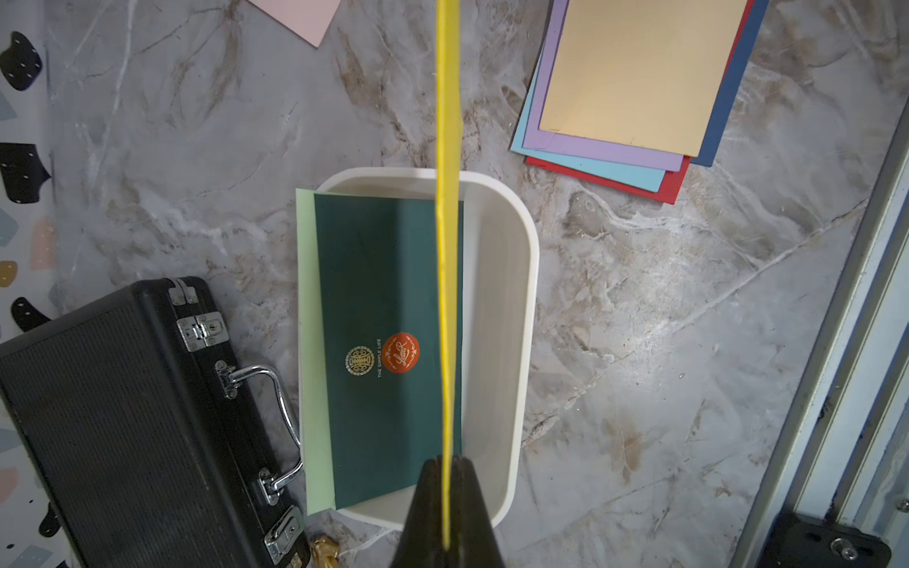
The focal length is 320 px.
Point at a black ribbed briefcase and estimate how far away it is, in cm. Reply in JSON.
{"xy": [130, 403], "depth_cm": 26.4}
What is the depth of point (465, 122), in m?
0.253
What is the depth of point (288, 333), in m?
0.305
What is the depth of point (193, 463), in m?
0.262
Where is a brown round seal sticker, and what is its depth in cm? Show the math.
Position in the image: (402, 346)
Edges: (381, 353), (419, 353)
Span in the image = 419 − 381 = 38 px
Real span ≈ 2.9 cm
Depth = focal length × real span ÷ span in the image = 320 × 2.9 ÷ 38 = 24.4 cm
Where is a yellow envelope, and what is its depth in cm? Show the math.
Position in the image: (642, 56)
Edges: (557, 50), (721, 78)
Span in the image = √((721 − 557)² + (78 − 50)²) = 166 px
Real span ≈ 11.3 cm
Depth = focal length × real span ÷ span in the image = 320 × 11.3 ÷ 166 = 21.8 cm
